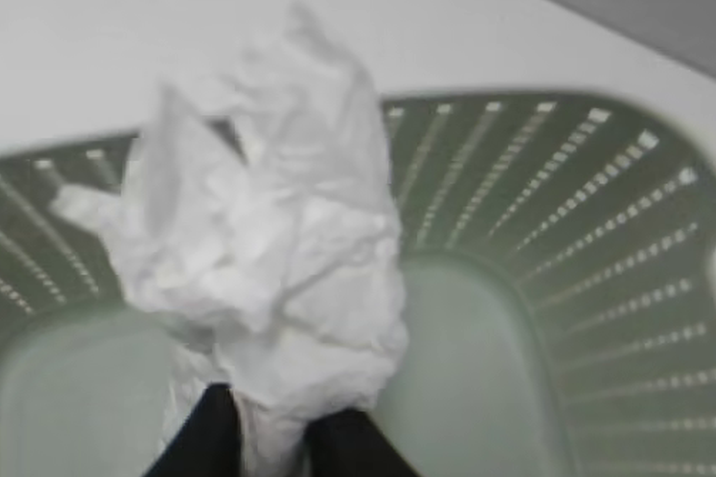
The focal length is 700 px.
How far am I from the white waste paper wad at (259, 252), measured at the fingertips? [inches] about 1.5 inches
